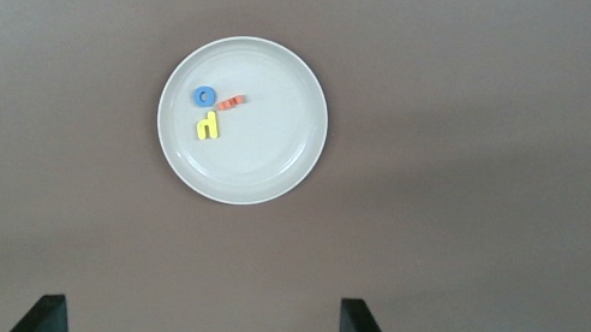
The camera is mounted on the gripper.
1. Is my end effector aligned on the beige plate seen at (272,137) inside 1 in? Return JSON.
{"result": false}
2. How far forward until the jaws are level with the beige plate, in inches? Return JSON.
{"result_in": 15.9}
